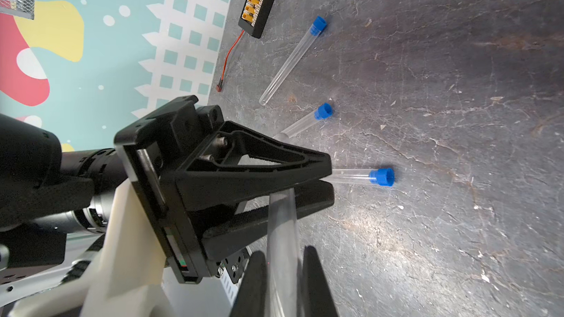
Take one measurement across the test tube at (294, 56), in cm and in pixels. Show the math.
Actual size ≈ 16.4 cm
Edge pixels: (260, 103), (323, 19)
Apparent size = √((323 − 260)² + (103 − 19)²) = 105 px
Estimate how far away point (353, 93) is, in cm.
27.5
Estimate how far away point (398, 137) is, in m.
0.233
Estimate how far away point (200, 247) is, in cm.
13.1
